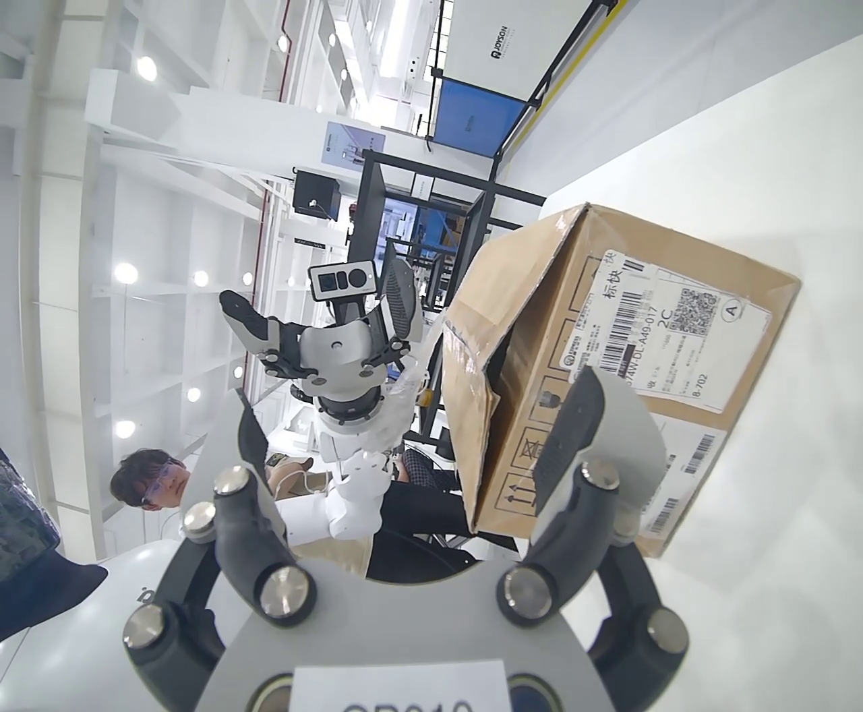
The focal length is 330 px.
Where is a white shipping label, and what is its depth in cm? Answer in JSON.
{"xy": [681, 340], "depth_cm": 20.6}
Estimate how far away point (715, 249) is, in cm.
19.2
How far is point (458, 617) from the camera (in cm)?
5.5
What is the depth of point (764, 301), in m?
0.20
